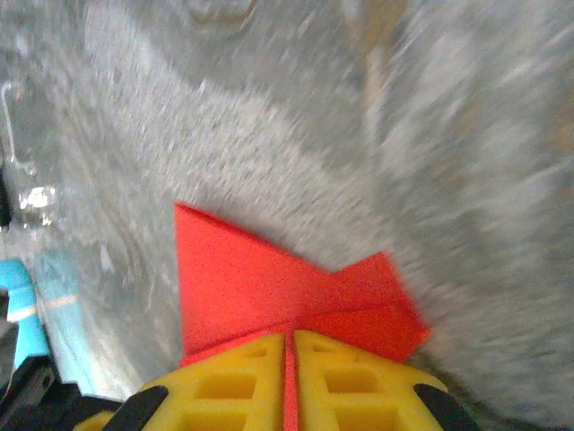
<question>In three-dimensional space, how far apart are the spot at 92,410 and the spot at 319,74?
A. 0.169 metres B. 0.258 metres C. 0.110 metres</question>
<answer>A. 0.169 metres</answer>
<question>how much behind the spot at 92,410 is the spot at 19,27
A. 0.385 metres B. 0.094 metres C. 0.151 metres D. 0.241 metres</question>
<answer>B. 0.094 metres</answer>
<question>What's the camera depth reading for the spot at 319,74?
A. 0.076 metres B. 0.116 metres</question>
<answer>A. 0.076 metres</answer>
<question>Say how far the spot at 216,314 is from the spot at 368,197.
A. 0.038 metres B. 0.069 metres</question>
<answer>B. 0.069 metres</answer>
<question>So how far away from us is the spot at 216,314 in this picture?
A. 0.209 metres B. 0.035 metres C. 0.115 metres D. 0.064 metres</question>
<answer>C. 0.115 metres</answer>
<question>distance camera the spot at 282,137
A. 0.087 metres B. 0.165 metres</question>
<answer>A. 0.087 metres</answer>
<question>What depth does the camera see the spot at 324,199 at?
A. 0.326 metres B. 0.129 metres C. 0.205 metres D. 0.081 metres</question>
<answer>D. 0.081 metres</answer>
